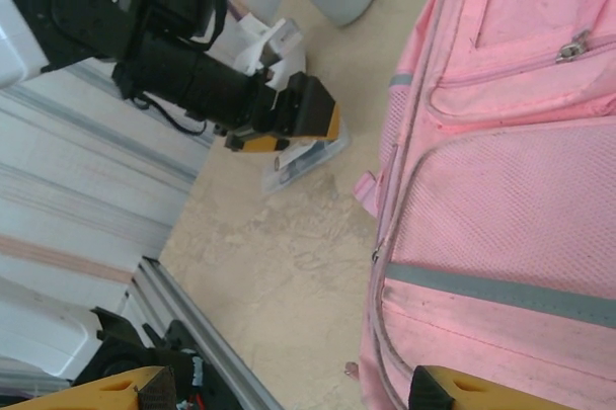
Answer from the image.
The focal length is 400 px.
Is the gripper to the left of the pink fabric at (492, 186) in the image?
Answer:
yes
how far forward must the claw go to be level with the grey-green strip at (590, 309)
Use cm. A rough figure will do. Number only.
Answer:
6
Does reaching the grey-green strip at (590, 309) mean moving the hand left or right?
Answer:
right
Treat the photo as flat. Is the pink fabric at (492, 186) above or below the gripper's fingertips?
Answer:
above
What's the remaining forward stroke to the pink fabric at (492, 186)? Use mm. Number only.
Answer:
130
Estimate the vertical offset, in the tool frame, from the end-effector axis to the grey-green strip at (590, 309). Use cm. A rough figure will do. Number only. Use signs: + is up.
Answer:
-2
